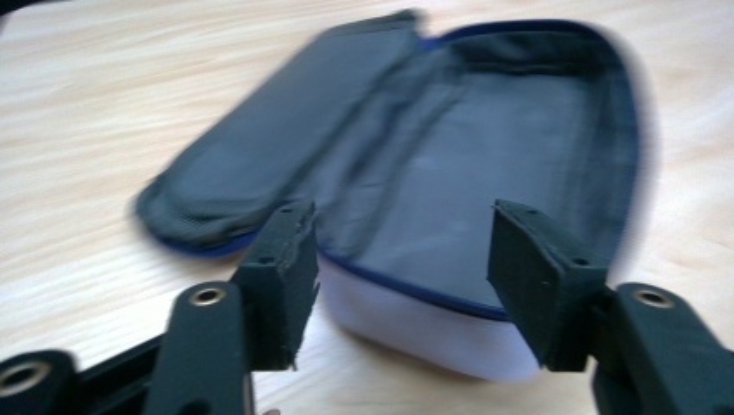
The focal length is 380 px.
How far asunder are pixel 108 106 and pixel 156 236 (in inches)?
5.51

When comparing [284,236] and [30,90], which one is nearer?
[284,236]

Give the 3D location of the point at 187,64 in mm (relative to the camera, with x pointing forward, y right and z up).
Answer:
(306, -147, 118)

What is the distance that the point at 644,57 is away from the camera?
1.010 ft

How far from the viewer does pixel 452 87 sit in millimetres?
275

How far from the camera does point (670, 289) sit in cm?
17.7

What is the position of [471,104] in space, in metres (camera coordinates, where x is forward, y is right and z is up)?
(0.261, 0.073, 0.072)

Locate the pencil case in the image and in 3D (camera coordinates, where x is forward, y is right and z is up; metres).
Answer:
(450, 163), at (0.227, 0.051, 0.027)

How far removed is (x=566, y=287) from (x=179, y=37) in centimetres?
37.7

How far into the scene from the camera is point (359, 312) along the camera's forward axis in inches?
6.28

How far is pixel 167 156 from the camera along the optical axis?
0.238m

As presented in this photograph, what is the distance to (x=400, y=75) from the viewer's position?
0.876 feet

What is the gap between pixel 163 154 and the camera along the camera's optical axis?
23.9cm

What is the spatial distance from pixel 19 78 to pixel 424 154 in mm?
323

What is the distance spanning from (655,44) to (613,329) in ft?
1.203

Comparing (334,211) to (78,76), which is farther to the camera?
(78,76)

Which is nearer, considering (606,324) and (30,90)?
(606,324)

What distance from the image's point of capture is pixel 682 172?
22.5 cm
